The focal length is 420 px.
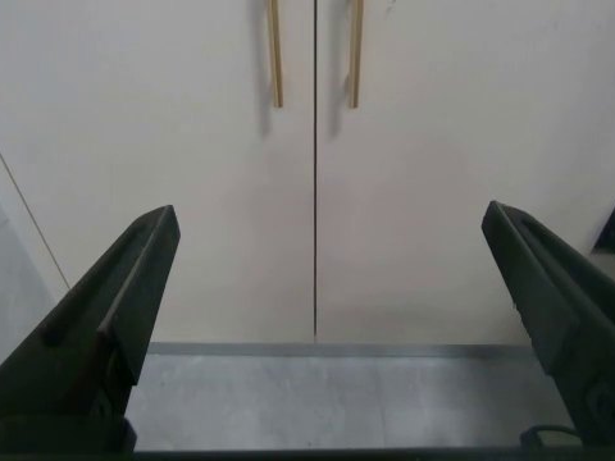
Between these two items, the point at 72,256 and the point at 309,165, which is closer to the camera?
the point at 309,165

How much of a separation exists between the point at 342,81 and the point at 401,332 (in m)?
0.452

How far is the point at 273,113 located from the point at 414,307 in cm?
39.7

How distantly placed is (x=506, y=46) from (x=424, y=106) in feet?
0.325

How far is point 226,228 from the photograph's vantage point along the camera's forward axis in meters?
0.593

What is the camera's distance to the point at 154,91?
1.555 ft

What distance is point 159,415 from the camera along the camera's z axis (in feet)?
2.482

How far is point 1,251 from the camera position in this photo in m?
0.578

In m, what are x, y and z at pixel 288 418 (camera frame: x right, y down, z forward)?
(-0.034, 0.341, 0.753)

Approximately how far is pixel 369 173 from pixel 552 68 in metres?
0.227

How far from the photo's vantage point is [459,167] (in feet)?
1.730

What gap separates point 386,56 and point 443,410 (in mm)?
623

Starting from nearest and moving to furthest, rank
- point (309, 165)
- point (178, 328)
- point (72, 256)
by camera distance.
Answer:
point (309, 165)
point (72, 256)
point (178, 328)

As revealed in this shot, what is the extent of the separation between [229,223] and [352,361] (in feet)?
1.374

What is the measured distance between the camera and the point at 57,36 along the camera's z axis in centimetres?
44.0

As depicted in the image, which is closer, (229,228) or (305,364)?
(229,228)

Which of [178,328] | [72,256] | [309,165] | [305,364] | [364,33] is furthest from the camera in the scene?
[305,364]

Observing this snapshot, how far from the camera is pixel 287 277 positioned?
65.1 centimetres

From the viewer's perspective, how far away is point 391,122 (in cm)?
49.2

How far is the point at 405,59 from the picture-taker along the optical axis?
1.471 ft

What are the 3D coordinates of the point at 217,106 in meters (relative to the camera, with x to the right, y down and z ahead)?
(-0.104, -0.143, 0.484)

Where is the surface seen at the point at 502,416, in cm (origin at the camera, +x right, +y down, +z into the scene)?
(35.3, 33.7, 75.0)

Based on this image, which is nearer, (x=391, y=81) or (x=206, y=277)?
(x=391, y=81)
